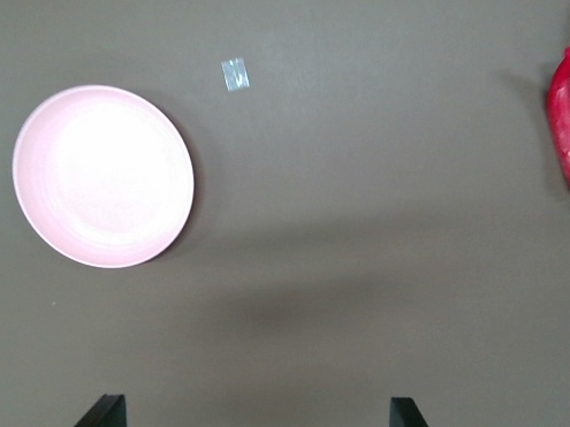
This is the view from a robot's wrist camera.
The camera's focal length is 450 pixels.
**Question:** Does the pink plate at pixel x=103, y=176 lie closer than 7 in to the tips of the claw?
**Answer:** No.

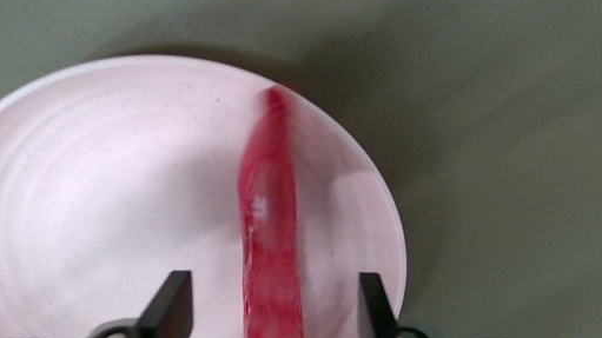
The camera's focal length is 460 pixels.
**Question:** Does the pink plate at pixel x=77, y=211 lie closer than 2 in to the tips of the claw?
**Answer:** No.

